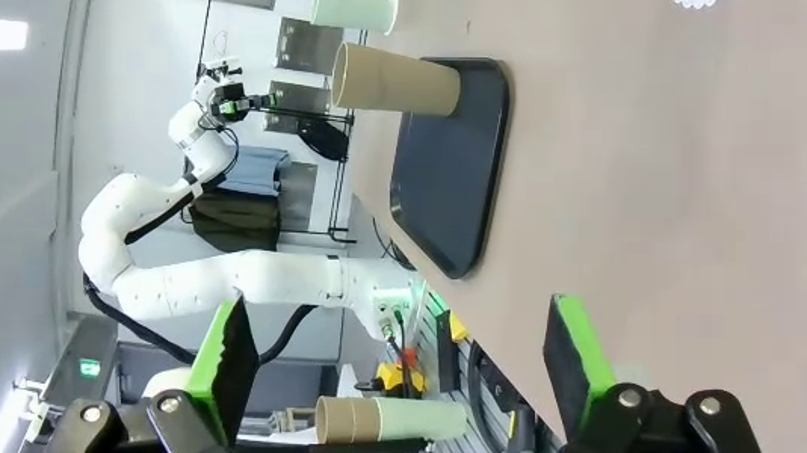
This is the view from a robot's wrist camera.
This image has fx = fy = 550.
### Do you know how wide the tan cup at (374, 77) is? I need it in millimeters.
71 mm or so.

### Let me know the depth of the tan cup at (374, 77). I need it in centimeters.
66.6 cm or so.

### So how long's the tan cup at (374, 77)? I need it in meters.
I'd put the tan cup at (374, 77) at 0.169 m.

